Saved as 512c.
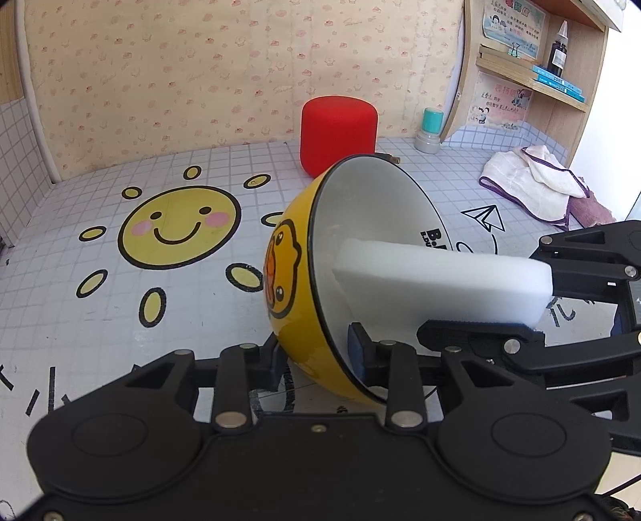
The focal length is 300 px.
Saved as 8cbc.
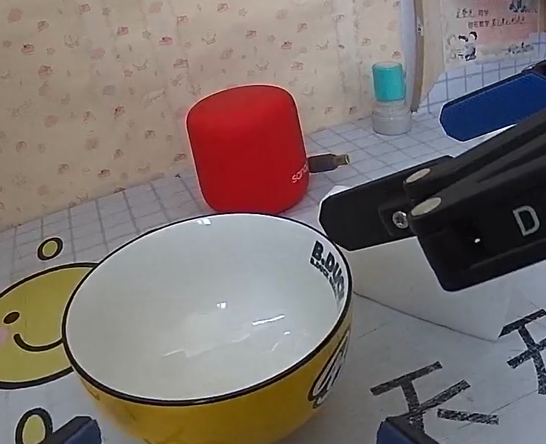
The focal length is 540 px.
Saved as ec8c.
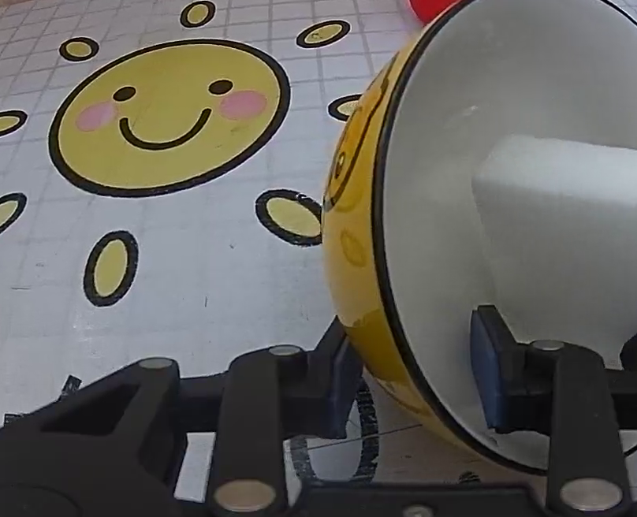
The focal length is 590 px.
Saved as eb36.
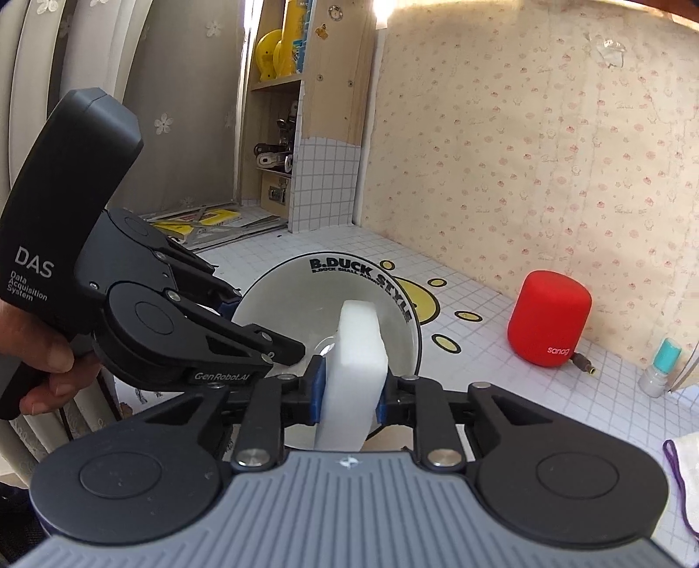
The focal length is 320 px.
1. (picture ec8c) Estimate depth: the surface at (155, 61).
292 mm
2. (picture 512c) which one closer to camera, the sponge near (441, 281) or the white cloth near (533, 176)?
the sponge
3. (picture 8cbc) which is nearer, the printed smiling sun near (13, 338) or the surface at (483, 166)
the surface at (483, 166)
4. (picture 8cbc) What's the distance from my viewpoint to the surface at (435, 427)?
206 mm
